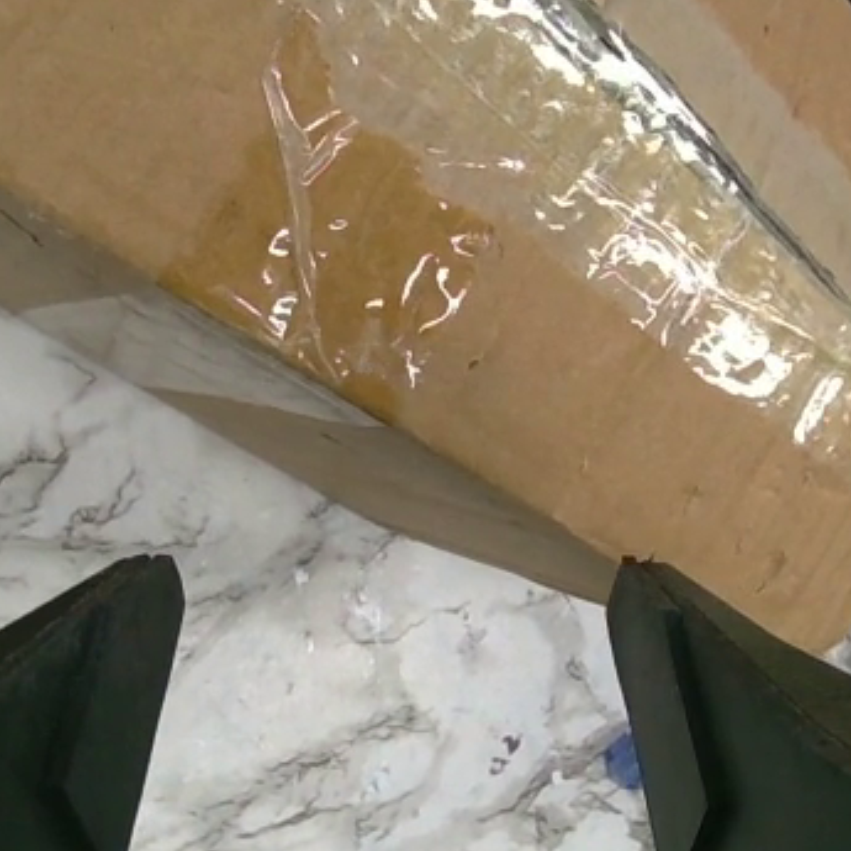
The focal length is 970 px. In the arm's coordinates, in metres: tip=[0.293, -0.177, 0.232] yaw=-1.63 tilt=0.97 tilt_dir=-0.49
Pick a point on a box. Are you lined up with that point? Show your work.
Box: pixel (558, 238)
Going straight down, the gripper lands at: (89, 498)
Gap right in the picture ≈ 0.034 m
Gap up in the picture ≈ 0.056 m
Picture right, in the arm's axes = (cos(yaw), sin(yaw)) = (cos(-1.63), sin(-1.63)) = (-0.059, -0.998)
Picture up, in the arm's axes = (-sin(yaw), cos(yaw)) = (0.998, -0.059)
Move = gap right * picture right + gap up * picture up = 0.034 * (-0.059, -0.998) + 0.056 * (0.998, -0.059) = (0.054, -0.037) m
Target = tip + move = (0.293, -0.177) + (0.054, -0.037) = (0.347, -0.214) m
Distance to move = sqrt(0.054^2 + (-0.037)^2) = 0.065 m
Lined up (within 0.02 m)? 0.065 >= 0.02, so no
